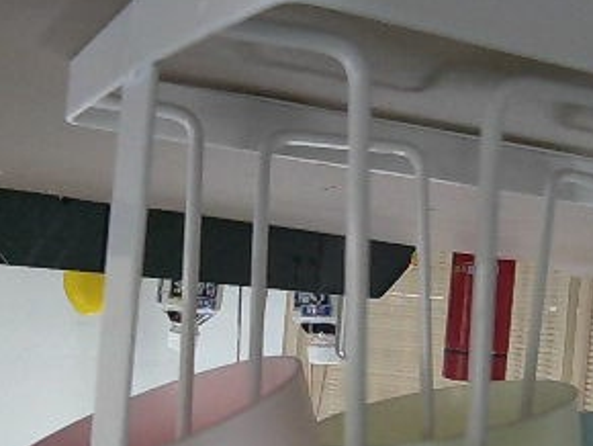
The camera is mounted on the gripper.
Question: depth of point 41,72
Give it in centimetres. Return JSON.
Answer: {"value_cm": 24.6}

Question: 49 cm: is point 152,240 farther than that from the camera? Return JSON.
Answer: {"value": true}

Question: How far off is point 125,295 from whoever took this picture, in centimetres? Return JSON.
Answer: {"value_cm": 16.5}

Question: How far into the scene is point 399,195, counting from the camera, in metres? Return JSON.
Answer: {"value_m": 0.444}

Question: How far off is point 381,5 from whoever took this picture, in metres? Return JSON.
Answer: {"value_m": 0.119}

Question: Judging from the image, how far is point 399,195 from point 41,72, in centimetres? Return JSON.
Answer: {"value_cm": 22.9}

